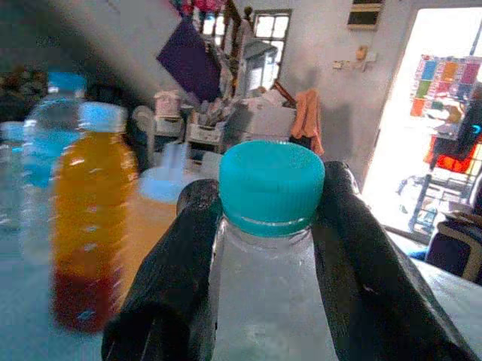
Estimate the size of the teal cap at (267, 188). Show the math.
Actual size ~ 2.8 cm
Endpoints: (220, 188), (322, 188)
Size in the image = 322 - 220 = 102 px
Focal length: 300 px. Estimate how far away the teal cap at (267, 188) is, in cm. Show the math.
Distance from the camera = focal length * actual size / size in the image = 300 * 2.8 / 102 = 8.2 cm
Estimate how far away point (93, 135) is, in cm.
22.7
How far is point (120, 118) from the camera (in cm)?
22.9
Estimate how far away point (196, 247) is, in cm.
6.4
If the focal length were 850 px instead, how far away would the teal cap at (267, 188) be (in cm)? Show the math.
Distance from the camera = focal length * actual size / size in the image = 850 * 2.8 / 102 = 23.3 cm
